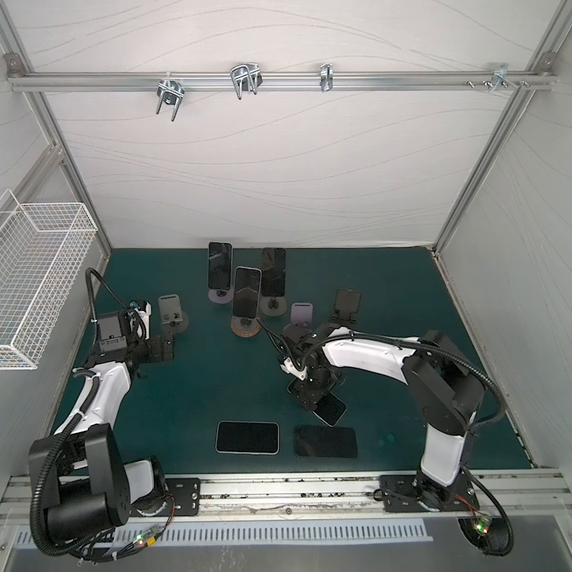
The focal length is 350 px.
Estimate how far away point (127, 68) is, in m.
0.833
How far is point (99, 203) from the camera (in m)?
1.124
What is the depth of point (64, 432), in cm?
44.6
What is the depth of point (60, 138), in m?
0.937
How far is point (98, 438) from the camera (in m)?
0.426
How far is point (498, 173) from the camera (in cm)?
98.0
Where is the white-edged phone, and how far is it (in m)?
(252, 437), 0.813 m
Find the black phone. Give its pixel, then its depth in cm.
(311, 440), 82.3 cm
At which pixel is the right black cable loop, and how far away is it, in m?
(487, 535), 0.737 m
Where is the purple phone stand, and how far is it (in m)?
(301, 312), 0.956 m
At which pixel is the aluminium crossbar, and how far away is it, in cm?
(18, 81), 79.2 cm
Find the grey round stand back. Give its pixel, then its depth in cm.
(271, 306), 109.6 cm
